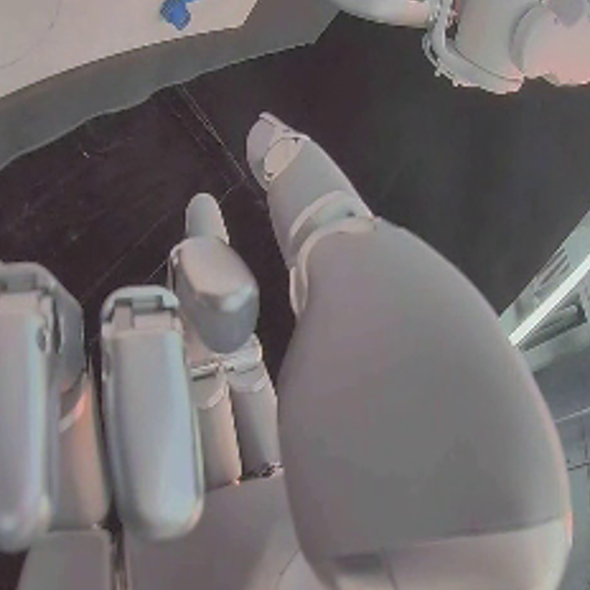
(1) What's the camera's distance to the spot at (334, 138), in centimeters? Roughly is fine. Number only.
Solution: 97
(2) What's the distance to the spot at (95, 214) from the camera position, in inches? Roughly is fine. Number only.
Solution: 28
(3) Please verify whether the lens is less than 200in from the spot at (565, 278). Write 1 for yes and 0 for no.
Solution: 1
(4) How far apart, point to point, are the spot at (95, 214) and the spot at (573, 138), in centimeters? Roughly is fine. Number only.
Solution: 151
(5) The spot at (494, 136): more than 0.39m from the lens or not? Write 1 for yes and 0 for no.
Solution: 1
